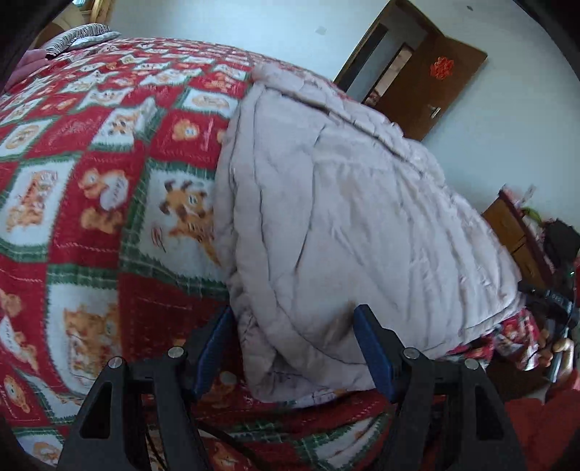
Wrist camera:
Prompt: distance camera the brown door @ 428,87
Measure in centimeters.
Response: 156.5 cm

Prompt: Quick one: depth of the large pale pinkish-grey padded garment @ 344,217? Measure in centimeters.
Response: 14.9 cm

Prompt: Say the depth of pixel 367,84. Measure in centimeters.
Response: 305.0 cm

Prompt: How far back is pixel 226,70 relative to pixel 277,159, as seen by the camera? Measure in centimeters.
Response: 18.3 cm

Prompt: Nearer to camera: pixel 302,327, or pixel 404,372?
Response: pixel 404,372

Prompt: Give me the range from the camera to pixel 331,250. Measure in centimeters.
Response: 12.9 cm

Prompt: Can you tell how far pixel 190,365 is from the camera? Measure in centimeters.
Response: 6.4 cm

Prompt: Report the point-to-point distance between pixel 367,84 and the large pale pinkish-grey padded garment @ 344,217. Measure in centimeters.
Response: 433.4 cm

